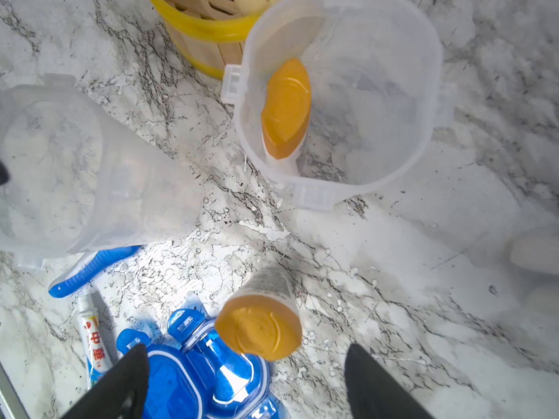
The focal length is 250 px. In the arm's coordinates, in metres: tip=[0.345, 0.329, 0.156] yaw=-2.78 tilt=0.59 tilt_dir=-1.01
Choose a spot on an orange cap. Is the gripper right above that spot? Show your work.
Orange cap: pixel (258, 324)
Spot straight below the gripper: (256, 340)
Offset right in the picture ≈ 0.001 m
Offset up in the picture ≈ 0.006 m
Picture right, in the arm's axes = (cos(yaw), sin(yaw)) = (cos(-2.78), sin(-2.78)) = (-0.935, -0.354)
Picture up, in the arm's axes = (-sin(yaw), cos(yaw)) = (0.354, -0.935)
Move = offset right × picture right + offset up × picture up = 0.001 × (-0.935, -0.354) + 0.006 × (0.354, -0.935) = (0.001, -0.006) m
Goal = tip + move = (0.345, 0.329) + (0.001, -0.006) = (0.346, 0.323) m
Length of the move = √(0.001² + (-0.006)²) = 0.006 m
Lined up (within 0.02 m)? 0.006 < 0.02, so yes
